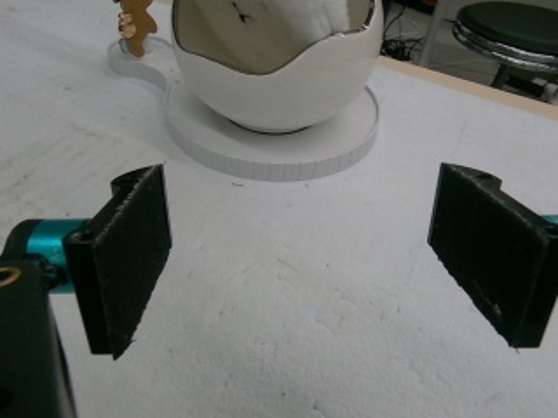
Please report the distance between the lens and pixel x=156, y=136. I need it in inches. That's 10.8 in.
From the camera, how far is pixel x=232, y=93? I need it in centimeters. Maybe 22.0 cm.
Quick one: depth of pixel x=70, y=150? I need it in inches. Roughly 10.0 in.
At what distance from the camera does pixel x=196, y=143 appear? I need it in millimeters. The camera is 254 mm from pixel x=196, y=143.
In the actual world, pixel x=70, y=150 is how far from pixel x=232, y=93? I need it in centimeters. roughly 12.4 cm
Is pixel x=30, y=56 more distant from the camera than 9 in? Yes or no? Yes
